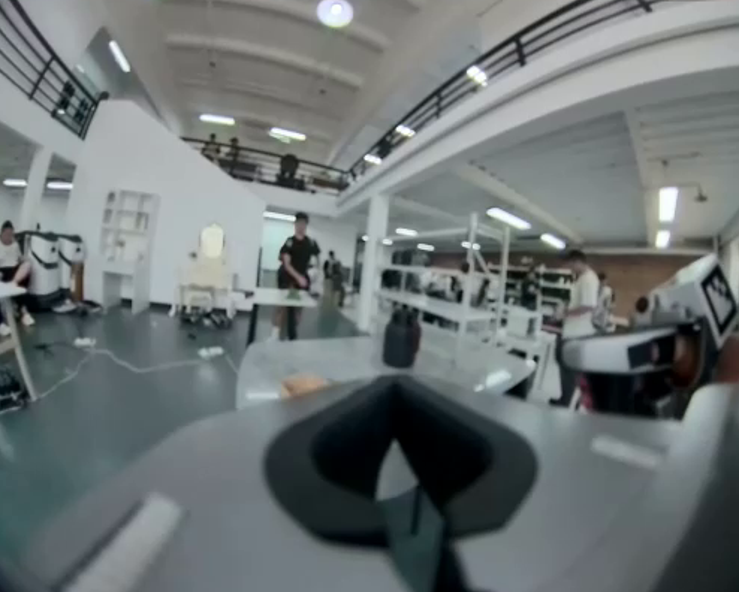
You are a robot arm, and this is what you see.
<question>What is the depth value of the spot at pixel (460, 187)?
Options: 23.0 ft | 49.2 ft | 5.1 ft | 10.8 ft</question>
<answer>10.8 ft</answer>
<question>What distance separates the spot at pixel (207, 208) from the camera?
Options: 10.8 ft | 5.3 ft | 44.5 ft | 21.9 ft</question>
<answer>10.8 ft</answer>
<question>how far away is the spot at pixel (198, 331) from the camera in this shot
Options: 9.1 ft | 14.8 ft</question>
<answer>9.1 ft</answer>
